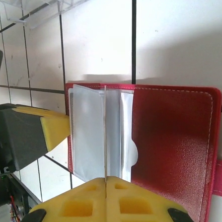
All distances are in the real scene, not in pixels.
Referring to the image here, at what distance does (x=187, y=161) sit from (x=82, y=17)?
152 millimetres

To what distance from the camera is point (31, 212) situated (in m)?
0.06

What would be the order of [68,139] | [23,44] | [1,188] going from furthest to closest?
1. [1,188]
2. [23,44]
3. [68,139]

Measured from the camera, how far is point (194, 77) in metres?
0.12

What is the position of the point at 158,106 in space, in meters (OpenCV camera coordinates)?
(0.031, -0.003, 0.130)

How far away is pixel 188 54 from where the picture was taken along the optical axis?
12.1 centimetres

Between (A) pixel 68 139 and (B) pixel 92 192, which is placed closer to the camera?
(B) pixel 92 192

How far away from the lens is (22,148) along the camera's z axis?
0.18 meters

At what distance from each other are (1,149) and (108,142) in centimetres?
10.7

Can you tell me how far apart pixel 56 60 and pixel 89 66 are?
0.06m

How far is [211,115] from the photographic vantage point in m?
0.11

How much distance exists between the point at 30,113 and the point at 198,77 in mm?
149

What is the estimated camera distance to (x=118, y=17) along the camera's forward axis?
154mm

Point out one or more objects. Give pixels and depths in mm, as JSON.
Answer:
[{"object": "open holder", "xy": [175, 138], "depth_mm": 125}]

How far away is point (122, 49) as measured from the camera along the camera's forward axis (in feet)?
0.51

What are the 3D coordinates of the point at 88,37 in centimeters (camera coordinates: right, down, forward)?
(-2.1, -6.8, 18.2)

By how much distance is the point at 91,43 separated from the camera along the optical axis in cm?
18.1

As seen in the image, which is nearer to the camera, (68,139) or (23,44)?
(68,139)
